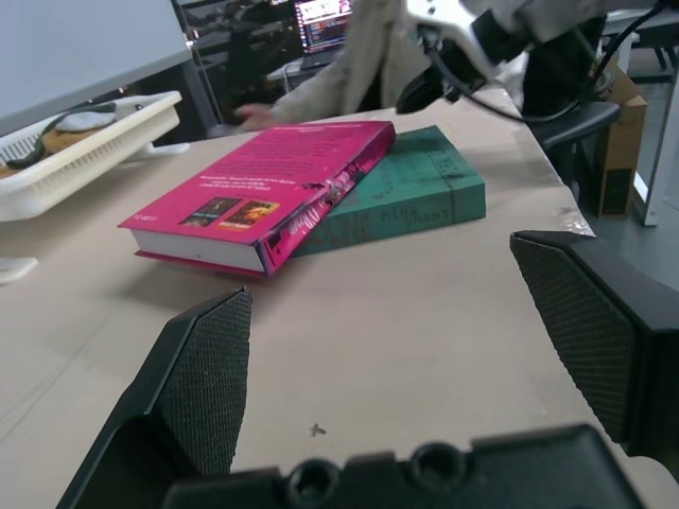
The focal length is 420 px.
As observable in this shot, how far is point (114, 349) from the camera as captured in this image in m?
0.278

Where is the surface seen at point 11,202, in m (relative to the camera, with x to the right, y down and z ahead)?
(-0.338, -0.056, 0.423)

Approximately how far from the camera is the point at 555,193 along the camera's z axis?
0.343 m

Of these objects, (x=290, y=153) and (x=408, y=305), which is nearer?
(x=408, y=305)

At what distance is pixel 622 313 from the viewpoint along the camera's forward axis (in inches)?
2.46

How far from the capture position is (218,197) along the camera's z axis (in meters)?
0.332

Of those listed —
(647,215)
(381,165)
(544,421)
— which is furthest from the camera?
(647,215)

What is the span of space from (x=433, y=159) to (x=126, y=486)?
0.353 meters

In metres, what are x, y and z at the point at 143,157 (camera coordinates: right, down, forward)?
(-0.324, -0.163, 0.685)

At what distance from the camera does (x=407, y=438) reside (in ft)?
0.629

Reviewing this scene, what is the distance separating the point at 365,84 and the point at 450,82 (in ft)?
1.707

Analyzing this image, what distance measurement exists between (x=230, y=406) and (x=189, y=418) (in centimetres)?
1.6

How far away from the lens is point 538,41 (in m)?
0.320

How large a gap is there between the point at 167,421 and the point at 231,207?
260mm

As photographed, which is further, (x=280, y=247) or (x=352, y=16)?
(x=352, y=16)

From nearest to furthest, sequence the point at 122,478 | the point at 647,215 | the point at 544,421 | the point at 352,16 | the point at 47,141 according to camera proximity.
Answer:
the point at 122,478
the point at 544,421
the point at 47,141
the point at 352,16
the point at 647,215

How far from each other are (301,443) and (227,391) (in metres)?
0.135

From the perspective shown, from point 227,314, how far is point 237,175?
0.297 m

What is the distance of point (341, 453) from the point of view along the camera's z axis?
193 mm

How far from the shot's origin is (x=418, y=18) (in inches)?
12.98

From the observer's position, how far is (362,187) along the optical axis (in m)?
0.353

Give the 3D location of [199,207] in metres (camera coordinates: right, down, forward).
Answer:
(-0.108, -0.038, 0.321)

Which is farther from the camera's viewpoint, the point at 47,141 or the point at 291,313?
the point at 47,141
